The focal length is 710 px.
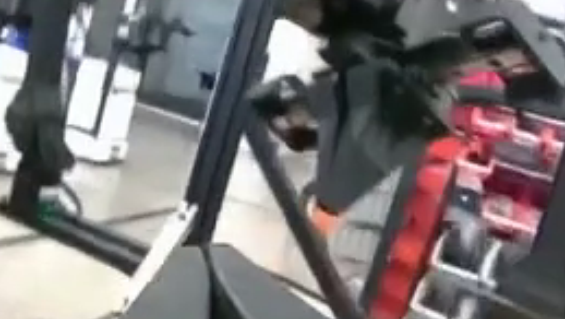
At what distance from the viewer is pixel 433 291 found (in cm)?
223.3

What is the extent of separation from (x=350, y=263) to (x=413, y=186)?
39.9cm

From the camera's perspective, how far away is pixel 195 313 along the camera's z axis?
0.260ft

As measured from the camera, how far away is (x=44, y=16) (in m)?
0.776

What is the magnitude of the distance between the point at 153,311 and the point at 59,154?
2.715 feet

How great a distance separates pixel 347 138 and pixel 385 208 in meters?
2.205

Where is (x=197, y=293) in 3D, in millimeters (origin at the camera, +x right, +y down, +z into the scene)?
(-10, 16, 85)

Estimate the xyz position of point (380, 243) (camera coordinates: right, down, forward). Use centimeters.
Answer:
(32.0, 28.8, 255.0)

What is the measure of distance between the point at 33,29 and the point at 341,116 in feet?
1.675

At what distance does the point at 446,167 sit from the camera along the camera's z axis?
92.74 inches

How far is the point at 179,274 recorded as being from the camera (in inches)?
3.57

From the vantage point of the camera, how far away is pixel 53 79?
2.714 ft

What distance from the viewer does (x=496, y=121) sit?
2.237 m

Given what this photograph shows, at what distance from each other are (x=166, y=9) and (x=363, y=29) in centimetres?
432.6

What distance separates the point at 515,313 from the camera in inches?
27.58

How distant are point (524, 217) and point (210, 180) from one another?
1515 millimetres

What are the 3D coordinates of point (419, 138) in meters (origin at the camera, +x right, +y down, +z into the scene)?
(0.071, -0.011, 0.406)

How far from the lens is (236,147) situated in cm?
77.1
